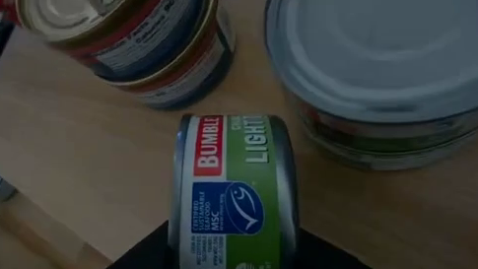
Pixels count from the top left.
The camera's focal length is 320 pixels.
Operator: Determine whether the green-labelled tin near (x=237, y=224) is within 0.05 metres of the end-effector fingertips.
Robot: Yep.
